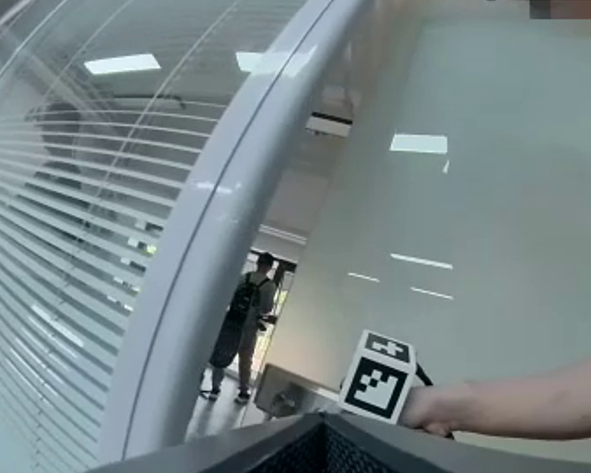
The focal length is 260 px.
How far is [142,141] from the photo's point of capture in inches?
12.95

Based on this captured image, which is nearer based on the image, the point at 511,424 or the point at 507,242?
the point at 511,424

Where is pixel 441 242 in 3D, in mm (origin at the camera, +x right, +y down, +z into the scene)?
(554, 9, 929)

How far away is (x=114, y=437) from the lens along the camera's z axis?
206 millimetres

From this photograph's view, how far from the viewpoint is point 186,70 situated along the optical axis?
0.35 metres

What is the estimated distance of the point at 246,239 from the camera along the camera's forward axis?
0.27 metres

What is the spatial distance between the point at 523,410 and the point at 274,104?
1.402 feet

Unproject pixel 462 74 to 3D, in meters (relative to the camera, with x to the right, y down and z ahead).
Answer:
(0.795, -0.851, 1.113)

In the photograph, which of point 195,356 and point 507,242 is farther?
point 507,242

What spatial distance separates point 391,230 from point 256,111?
31.78 inches

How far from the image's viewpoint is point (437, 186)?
3.240 ft

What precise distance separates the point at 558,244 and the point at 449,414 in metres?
1.14

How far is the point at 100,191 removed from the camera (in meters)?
0.31

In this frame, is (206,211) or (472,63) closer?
(206,211)

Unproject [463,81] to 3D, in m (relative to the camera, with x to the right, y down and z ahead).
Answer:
(0.792, -0.802, 1.100)

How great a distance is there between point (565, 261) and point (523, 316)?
1.089ft

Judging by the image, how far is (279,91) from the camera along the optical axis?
0.29 meters

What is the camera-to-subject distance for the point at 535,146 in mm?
952

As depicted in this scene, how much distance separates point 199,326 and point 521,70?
185.9 centimetres

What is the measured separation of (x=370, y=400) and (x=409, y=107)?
1233 mm

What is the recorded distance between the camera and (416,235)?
0.95 meters
